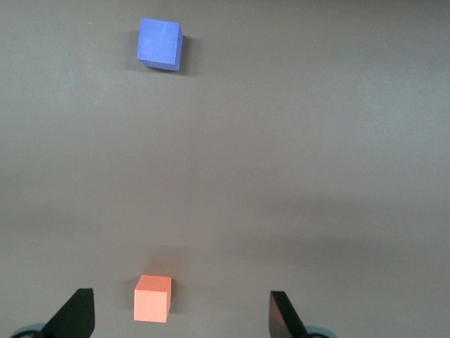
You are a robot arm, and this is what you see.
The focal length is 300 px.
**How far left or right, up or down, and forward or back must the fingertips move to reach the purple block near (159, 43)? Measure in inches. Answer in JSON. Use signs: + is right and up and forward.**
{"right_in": -2.1, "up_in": 9.6, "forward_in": 12.7}

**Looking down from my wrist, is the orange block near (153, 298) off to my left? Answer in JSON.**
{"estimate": true}

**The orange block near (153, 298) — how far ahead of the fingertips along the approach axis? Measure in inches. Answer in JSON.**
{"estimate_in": 14.3}

